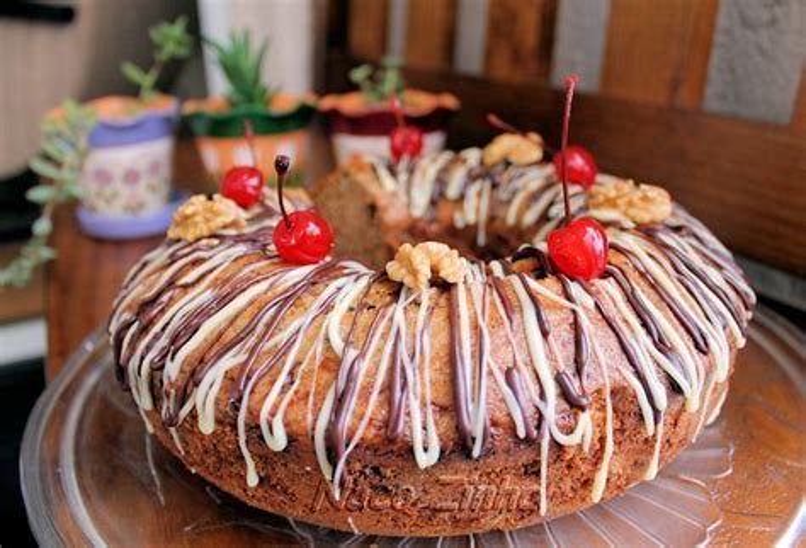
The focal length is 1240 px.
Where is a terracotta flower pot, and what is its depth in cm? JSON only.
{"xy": [128, 167], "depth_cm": 77.1}
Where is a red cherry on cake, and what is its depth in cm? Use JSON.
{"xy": [580, 232], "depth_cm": 46.2}
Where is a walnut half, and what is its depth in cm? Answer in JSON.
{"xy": [631, 201], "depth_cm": 52.0}
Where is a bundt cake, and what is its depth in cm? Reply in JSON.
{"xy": [431, 346], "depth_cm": 44.4}
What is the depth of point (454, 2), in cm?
77.3
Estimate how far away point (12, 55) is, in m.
0.859
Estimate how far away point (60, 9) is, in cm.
85.0
